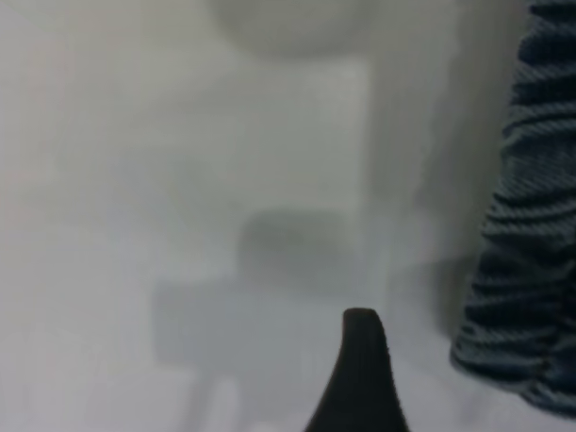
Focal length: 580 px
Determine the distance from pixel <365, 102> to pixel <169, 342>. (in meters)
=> 0.080 meters
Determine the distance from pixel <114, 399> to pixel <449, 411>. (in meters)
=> 0.090 meters
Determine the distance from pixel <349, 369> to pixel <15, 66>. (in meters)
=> 0.100 meters
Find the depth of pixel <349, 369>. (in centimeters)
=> 10.1 centimeters
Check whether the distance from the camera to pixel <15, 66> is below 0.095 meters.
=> nope
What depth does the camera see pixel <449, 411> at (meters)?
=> 0.150 meters
